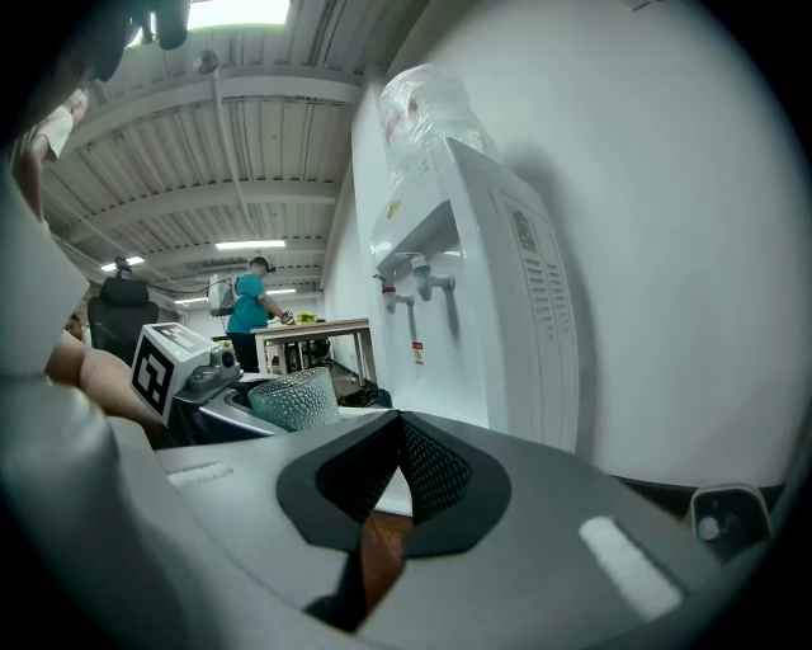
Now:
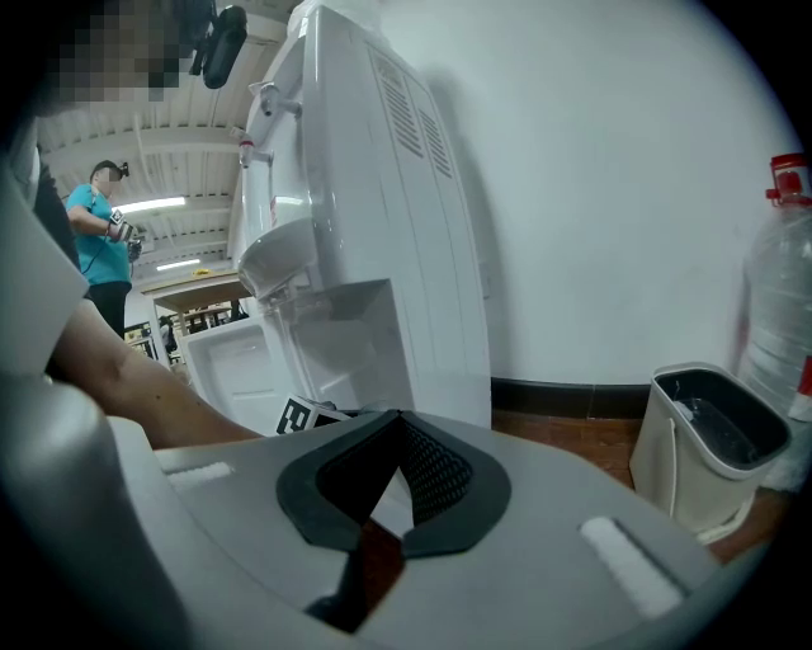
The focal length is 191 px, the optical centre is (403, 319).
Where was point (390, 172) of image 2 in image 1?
[538, 385]
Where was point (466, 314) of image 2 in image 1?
[565, 444]
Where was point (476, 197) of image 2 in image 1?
[581, 303]
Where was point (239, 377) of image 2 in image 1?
hidden
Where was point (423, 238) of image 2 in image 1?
[549, 418]
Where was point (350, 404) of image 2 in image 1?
hidden
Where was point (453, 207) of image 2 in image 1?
[569, 361]
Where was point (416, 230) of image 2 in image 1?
[547, 416]
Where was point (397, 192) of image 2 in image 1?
[540, 398]
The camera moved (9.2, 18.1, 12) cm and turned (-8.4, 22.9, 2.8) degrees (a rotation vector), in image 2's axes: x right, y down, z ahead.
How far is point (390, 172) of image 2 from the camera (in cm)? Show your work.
Same point in image 1: (538, 385)
Lens distortion: too large to triangulate
Depth ≈ 15.4 cm
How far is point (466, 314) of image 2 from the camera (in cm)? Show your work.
Same point in image 1: (565, 444)
Lens distortion: too large to triangulate
Depth ≈ 26.5 cm
